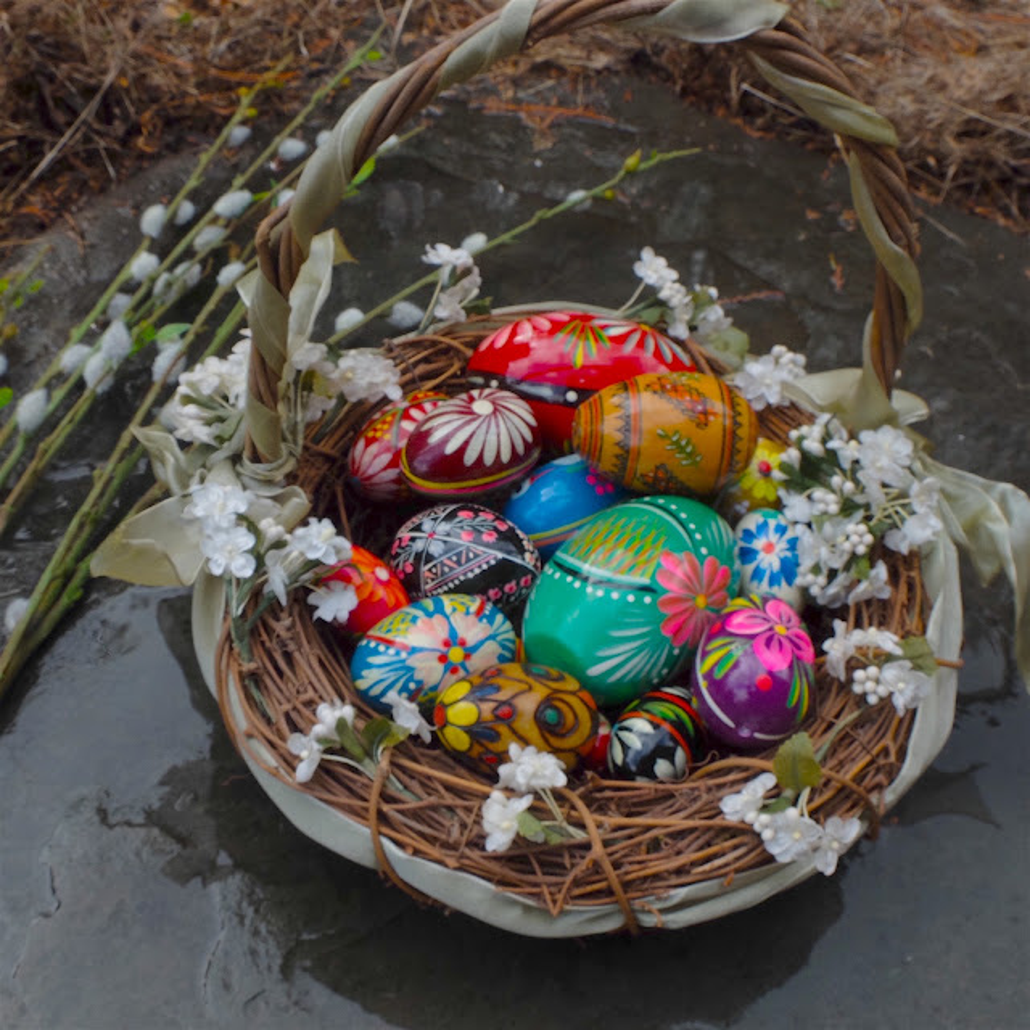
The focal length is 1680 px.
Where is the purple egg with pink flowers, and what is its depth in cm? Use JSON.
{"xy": [753, 673], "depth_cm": 60.1}
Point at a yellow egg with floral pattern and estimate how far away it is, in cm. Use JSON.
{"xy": [515, 715], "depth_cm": 59.5}
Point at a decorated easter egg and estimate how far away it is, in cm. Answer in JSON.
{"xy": [568, 362], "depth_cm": 69.2}
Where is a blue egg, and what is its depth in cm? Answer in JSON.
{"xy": [430, 647], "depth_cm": 62.1}
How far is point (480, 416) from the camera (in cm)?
66.7
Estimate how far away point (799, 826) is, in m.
0.57
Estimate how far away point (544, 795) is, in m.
0.57
